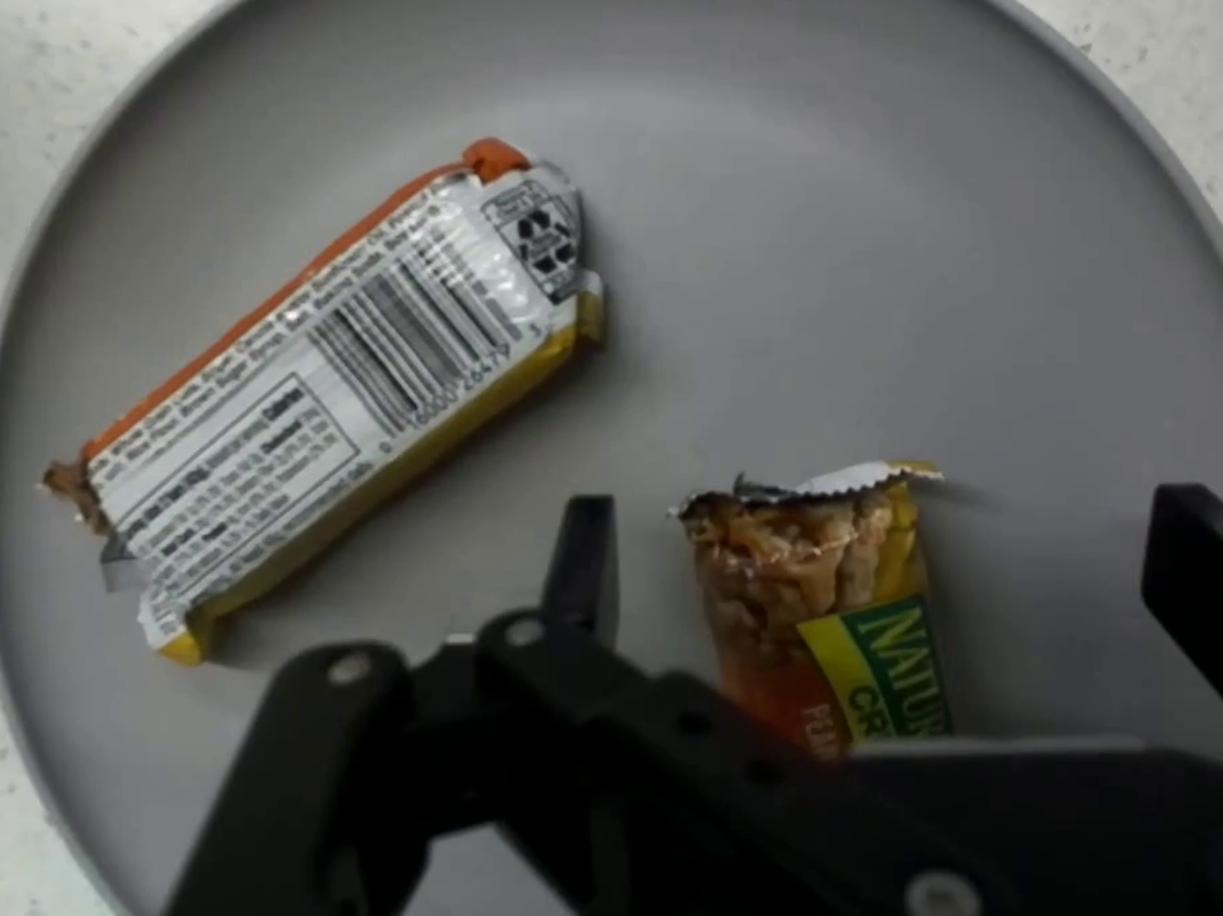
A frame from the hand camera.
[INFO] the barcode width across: 31 mm.
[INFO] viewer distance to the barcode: 178 mm.
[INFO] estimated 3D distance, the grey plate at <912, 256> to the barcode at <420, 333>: 96 mm.
